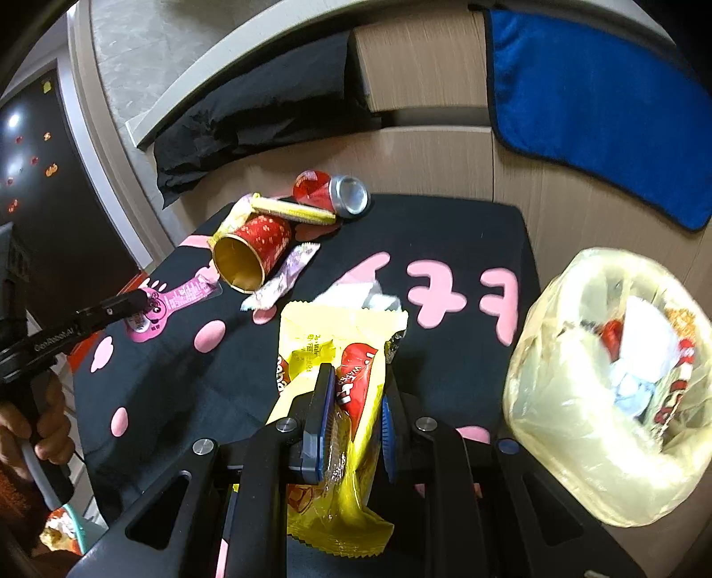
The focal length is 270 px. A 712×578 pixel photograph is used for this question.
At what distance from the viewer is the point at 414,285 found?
232mm

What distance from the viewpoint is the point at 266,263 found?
0.269 m

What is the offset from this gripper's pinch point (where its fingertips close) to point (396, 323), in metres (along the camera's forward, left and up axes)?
(0.007, -0.020, 0.025)

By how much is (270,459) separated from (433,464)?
44 mm

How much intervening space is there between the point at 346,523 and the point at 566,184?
379mm

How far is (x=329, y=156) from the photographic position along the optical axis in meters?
0.381

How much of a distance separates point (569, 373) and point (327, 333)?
148mm

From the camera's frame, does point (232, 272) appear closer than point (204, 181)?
Yes

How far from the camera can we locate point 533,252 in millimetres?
321

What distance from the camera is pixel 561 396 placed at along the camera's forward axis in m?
0.126

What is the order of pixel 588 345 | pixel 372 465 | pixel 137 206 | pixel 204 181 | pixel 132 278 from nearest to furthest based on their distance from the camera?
pixel 372 465 → pixel 588 345 → pixel 204 181 → pixel 137 206 → pixel 132 278

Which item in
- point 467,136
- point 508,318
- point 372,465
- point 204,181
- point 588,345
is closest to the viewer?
point 372,465

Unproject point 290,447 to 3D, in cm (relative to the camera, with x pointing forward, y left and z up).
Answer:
(7.2, 1.9, -4.4)

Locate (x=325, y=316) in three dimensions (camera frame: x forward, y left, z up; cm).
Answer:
(13.6, 1.5, -0.7)

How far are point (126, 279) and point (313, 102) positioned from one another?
2.253 m

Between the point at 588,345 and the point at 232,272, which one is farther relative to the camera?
the point at 232,272

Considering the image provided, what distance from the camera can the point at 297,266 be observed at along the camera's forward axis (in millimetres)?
279

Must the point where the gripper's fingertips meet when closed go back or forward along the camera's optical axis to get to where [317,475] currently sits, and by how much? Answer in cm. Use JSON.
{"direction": "back", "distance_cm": 6.6}

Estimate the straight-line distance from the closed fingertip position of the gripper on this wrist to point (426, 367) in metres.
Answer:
0.068

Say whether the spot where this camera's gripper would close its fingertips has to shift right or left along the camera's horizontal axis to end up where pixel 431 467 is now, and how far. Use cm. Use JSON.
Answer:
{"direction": "right", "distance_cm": 2.0}

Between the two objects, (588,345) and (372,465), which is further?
(588,345)

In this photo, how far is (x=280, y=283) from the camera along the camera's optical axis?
0.256 metres

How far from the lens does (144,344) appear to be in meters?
0.284

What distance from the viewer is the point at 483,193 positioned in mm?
309

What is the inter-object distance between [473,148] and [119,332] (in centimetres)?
59.1

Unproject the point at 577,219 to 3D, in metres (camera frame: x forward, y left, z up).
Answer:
(0.254, -0.287, 0.106)
